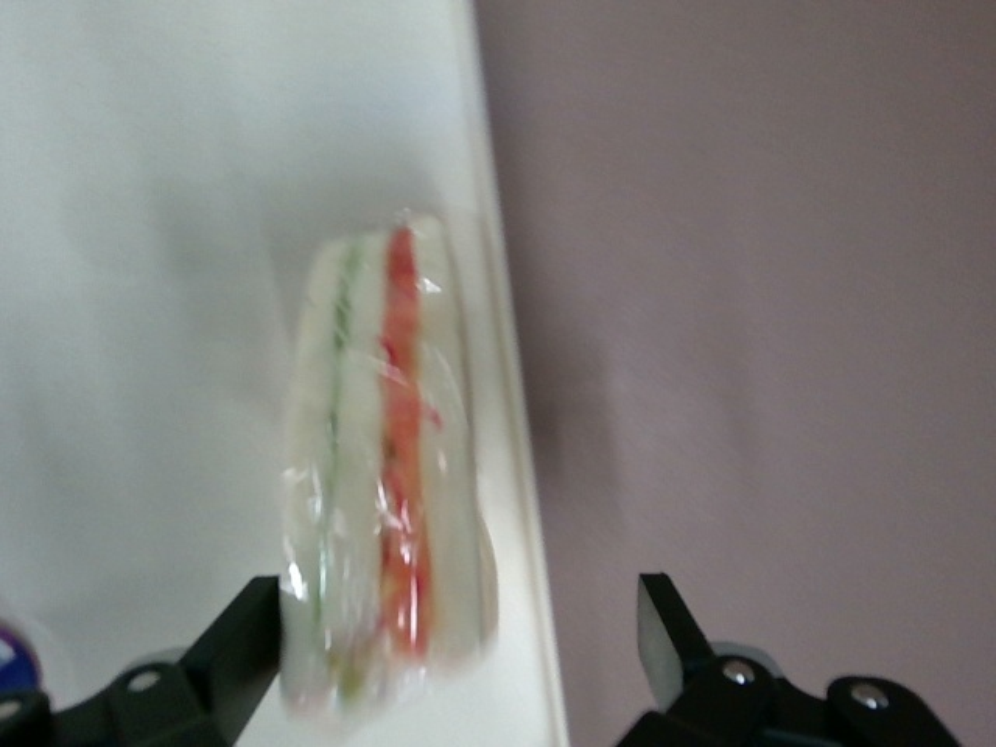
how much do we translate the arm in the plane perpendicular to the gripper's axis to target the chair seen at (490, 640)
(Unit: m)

Not found

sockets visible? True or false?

False

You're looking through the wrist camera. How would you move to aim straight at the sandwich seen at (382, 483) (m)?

Left 0.019 meters; up 0.030 meters

